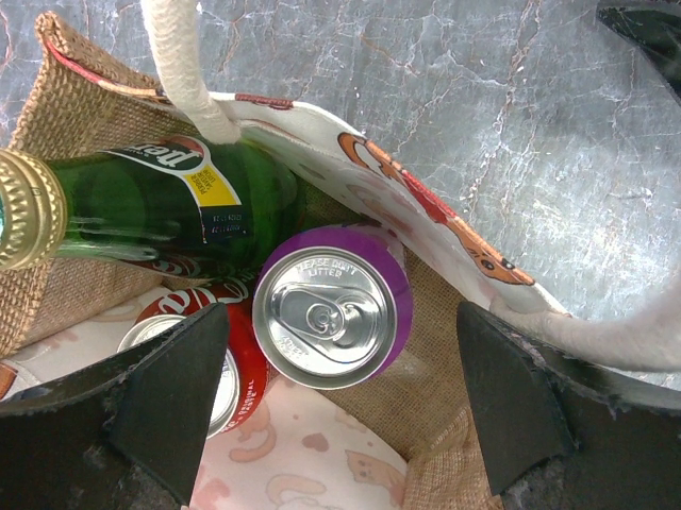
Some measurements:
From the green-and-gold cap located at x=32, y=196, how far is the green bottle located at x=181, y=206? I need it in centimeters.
approx 5.2 cm
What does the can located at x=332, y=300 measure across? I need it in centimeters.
Just about 6.1 cm.
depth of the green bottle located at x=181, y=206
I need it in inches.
Somewhere near 5.5 in.
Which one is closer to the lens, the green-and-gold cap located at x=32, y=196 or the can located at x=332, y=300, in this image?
The green-and-gold cap is closer.
